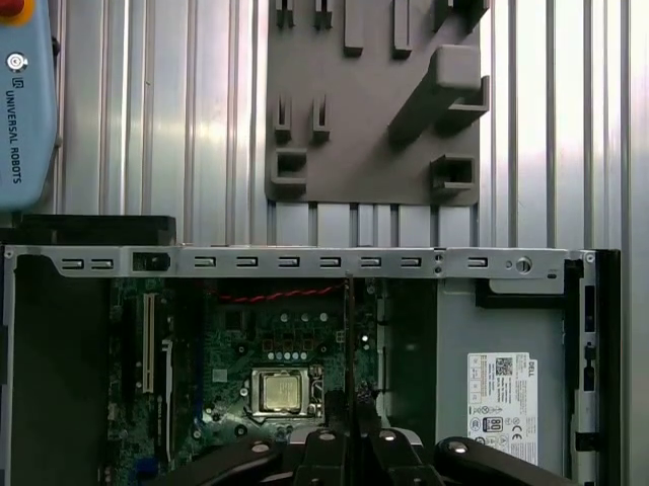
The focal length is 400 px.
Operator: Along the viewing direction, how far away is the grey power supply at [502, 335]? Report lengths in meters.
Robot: ~0.234 meters
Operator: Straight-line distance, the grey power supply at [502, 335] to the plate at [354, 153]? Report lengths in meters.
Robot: ~0.218 meters
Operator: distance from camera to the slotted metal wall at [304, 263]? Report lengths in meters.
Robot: ~0.214 meters
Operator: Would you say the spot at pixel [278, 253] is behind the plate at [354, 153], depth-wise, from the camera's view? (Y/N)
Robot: N
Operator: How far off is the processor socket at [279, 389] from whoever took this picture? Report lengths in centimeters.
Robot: ~36.2 centimeters
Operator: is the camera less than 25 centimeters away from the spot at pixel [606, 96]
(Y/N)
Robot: N
